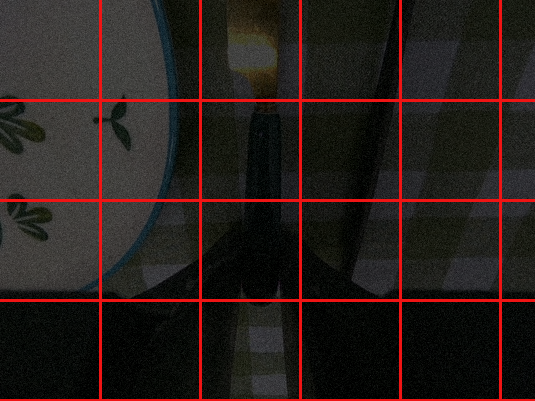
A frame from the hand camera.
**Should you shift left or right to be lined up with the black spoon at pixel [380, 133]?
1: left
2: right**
2

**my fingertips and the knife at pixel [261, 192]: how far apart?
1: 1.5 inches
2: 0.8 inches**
1

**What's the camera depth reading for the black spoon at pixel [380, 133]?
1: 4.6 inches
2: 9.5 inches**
1

